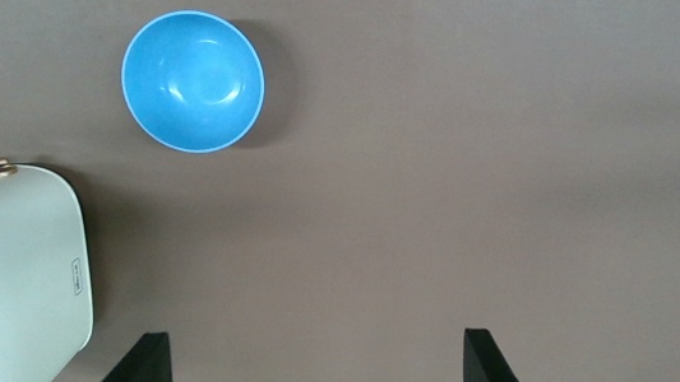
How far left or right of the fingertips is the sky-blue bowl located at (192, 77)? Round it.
6 inches to the left.
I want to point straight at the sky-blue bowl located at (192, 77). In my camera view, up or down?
Up.
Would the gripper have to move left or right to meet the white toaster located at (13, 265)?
Left.
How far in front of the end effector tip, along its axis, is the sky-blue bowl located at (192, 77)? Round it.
Approx. 14 inches.
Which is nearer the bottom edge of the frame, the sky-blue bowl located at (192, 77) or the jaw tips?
The jaw tips.
